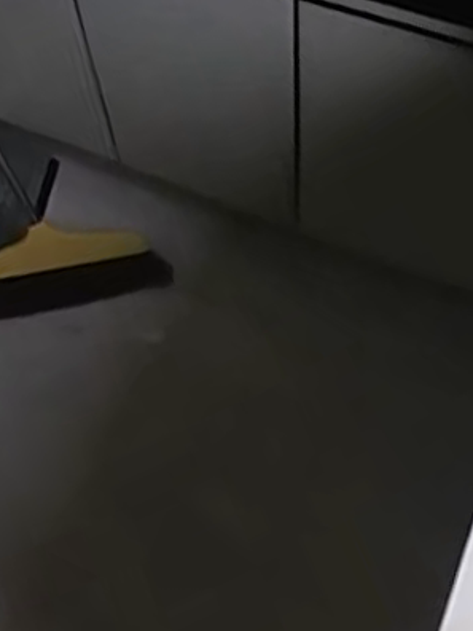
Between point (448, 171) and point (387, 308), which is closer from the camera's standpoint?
point (448, 171)

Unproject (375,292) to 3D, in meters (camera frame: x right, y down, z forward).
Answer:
(0.230, -0.039, 1.522)

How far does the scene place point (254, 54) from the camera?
144.8 cm

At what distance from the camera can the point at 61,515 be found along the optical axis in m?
1.736

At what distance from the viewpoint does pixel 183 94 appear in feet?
5.062

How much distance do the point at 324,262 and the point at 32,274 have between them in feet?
1.613

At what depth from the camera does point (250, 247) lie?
5.084ft

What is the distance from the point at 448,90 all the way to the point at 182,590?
3.285 feet

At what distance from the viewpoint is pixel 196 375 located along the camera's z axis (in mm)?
1630

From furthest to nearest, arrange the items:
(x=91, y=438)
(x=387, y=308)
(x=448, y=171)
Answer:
(x=91, y=438) > (x=387, y=308) > (x=448, y=171)

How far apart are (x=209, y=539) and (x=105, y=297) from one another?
1.562ft

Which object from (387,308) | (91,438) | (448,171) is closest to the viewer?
(448,171)

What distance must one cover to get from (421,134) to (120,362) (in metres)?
0.660

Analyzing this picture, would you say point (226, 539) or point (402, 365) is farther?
point (226, 539)

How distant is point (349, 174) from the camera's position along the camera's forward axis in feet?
4.686

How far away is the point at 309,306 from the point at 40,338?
46.8 centimetres

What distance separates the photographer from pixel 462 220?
1.396 metres

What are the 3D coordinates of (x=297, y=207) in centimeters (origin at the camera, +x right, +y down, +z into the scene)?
(10.0, -17.7, 149.8)

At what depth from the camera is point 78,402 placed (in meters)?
1.663

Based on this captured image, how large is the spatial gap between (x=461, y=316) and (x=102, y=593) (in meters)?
0.825

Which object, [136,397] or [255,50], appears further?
[136,397]

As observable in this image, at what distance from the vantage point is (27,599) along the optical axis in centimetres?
174.9

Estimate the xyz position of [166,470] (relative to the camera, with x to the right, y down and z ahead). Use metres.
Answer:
(-0.124, 0.273, 1.686)
